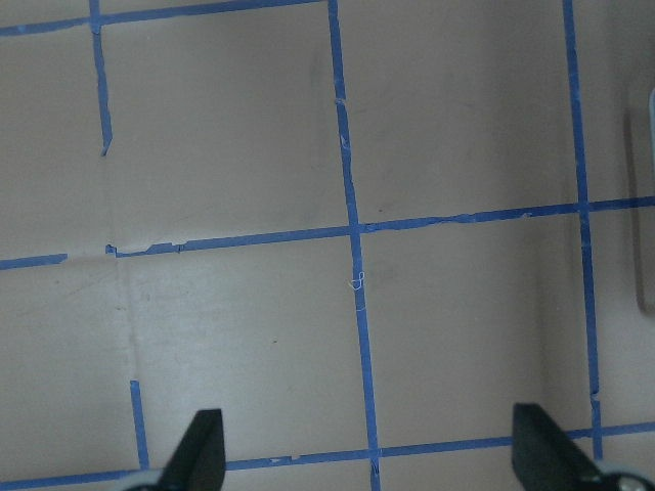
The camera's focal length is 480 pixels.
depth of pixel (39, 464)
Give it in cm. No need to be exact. Around 51cm.
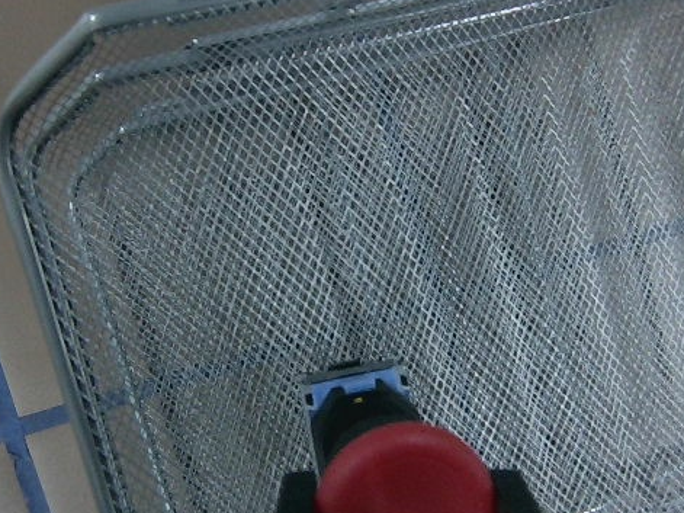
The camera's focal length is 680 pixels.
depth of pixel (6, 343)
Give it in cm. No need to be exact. Around 35cm.
